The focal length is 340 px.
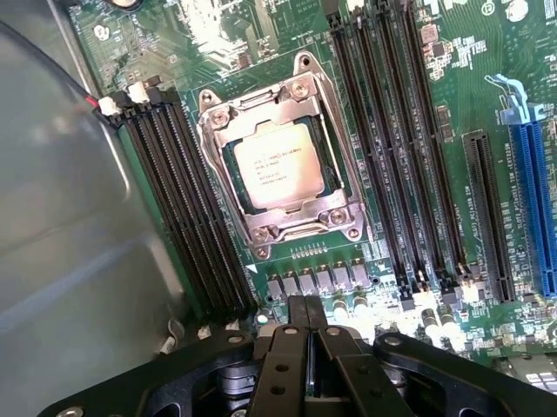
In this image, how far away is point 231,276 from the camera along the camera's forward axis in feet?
0.720

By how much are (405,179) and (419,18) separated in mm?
75

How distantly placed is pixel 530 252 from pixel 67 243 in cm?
23.2

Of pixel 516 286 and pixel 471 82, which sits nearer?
pixel 471 82

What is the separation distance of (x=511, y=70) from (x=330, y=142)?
0.287 feet

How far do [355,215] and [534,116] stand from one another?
0.091 m

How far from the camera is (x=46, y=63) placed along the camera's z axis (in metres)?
0.174

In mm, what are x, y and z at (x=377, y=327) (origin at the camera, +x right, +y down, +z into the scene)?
(61, 71, 210)

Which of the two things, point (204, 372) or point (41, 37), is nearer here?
point (204, 372)

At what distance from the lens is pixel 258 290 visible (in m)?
0.220

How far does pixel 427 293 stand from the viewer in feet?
0.590

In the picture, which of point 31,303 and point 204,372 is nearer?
point 204,372

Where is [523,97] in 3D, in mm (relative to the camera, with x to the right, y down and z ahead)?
(103, -48, 143)

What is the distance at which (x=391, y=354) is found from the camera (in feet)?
0.318

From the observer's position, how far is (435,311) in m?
0.197

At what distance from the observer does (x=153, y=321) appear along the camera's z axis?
208 mm

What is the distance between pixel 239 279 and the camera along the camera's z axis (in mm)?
217

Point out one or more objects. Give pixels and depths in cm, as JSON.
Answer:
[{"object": "cpu", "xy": [277, 166], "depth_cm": 18.4}]
